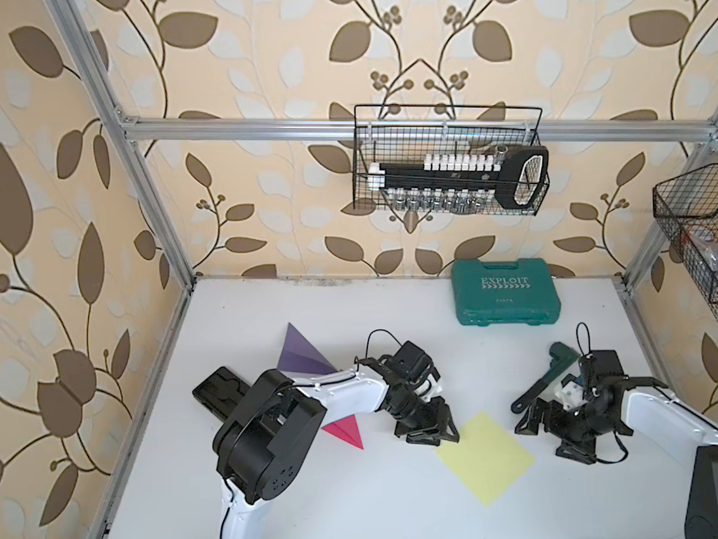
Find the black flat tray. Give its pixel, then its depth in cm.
(221, 385), 100.8 cm
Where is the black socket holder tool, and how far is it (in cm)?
(516, 177), 86.1 cm
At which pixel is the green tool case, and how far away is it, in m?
(522, 292), 1.143 m
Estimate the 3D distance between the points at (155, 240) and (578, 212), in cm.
102.2
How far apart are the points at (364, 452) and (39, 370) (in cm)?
57.3
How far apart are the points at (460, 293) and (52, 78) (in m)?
0.90
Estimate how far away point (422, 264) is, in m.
1.25
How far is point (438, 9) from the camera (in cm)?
79.7
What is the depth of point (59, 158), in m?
0.79
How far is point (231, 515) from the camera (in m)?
0.57
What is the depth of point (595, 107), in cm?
92.2
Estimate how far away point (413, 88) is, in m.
0.90
